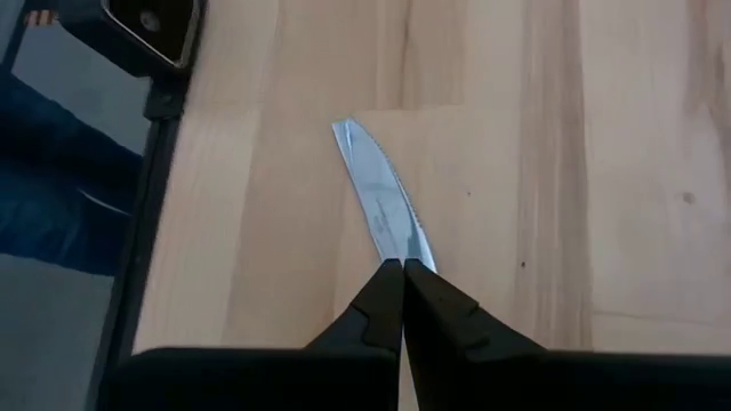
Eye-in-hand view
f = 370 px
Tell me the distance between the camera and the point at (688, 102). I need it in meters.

~0.132 meters.

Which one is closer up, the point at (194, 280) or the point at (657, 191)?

The point at (657, 191).

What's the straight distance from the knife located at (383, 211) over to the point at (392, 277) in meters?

~0.061 meters.

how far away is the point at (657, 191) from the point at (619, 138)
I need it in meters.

~0.022 meters.

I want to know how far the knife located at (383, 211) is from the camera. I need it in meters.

~0.147 meters.

